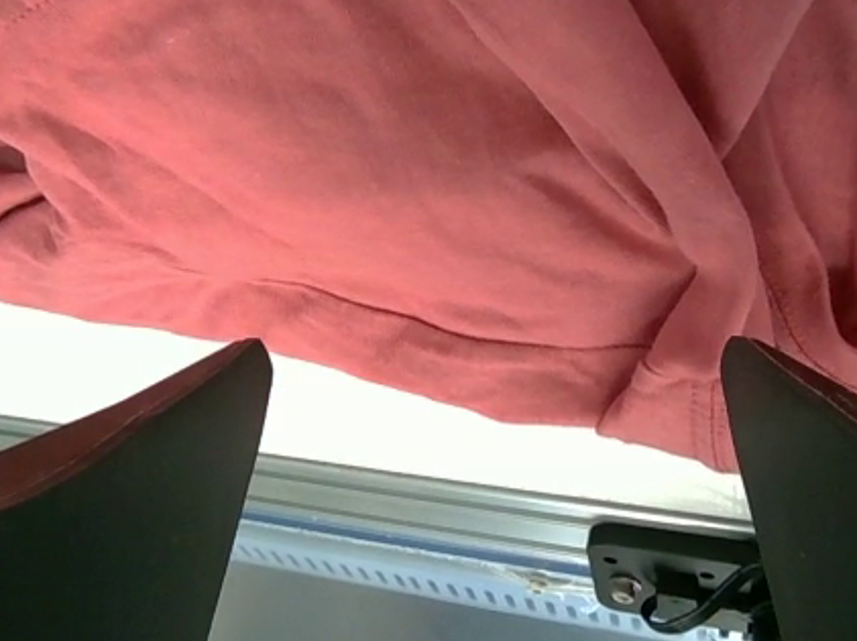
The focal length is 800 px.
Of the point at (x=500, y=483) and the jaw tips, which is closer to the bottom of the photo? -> The point at (x=500, y=483).
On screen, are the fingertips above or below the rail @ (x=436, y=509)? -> Above.
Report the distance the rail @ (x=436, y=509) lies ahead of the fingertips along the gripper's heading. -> 0.061 meters.
